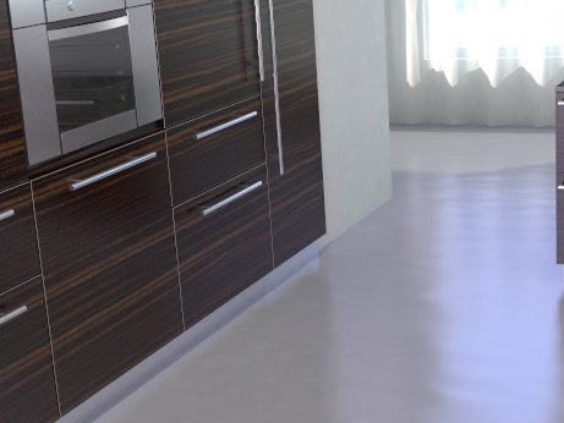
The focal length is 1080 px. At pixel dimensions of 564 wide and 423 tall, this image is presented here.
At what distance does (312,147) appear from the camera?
519 cm

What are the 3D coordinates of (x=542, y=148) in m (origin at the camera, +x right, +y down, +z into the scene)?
(1.73, -0.42, 7.39)

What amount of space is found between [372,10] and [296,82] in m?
1.18

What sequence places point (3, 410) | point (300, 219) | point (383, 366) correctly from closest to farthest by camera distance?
point (3, 410)
point (383, 366)
point (300, 219)

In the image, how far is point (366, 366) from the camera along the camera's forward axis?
4019mm

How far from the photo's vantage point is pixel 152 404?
3800 mm

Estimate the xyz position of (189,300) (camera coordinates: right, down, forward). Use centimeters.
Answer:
(-36, 34, 420)

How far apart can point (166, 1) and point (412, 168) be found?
3.43m

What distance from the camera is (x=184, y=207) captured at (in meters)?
4.13

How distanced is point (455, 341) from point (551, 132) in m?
4.02

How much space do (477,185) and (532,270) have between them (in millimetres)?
1642

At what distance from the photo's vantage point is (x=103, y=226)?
12.0 ft

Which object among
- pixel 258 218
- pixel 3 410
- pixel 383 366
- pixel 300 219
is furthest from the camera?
pixel 300 219

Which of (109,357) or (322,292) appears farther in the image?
(322,292)

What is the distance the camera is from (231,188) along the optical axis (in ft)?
14.7

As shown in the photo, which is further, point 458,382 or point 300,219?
point 300,219

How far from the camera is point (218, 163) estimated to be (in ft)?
14.3

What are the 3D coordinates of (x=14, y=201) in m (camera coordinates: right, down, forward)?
(-0.81, -0.03, 3.22)

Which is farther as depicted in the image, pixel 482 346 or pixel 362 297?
pixel 362 297

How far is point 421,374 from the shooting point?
3918mm

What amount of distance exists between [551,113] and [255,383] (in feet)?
15.6

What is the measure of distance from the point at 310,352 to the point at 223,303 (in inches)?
18.7

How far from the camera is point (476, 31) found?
26.6ft
